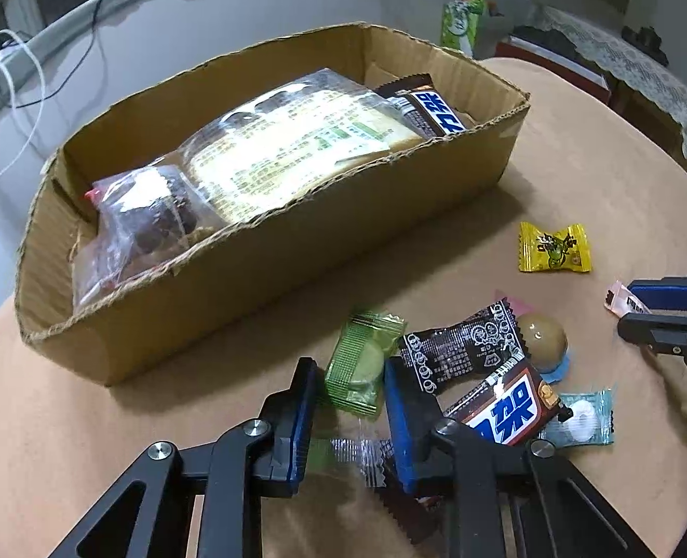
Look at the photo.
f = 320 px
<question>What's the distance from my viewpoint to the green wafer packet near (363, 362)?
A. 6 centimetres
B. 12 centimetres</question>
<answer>B.</answer>
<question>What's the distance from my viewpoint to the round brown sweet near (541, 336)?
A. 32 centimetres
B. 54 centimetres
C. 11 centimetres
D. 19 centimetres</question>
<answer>C.</answer>
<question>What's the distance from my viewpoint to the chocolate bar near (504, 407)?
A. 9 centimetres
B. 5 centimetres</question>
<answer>A.</answer>
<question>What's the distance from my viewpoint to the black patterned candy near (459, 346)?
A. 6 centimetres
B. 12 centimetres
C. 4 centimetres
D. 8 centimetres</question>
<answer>B.</answer>
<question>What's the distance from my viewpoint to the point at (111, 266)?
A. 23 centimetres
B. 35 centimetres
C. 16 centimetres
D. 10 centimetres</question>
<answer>D.</answer>
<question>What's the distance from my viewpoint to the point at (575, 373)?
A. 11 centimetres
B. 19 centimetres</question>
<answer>A.</answer>
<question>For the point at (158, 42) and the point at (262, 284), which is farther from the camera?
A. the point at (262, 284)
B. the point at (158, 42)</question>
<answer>B.</answer>
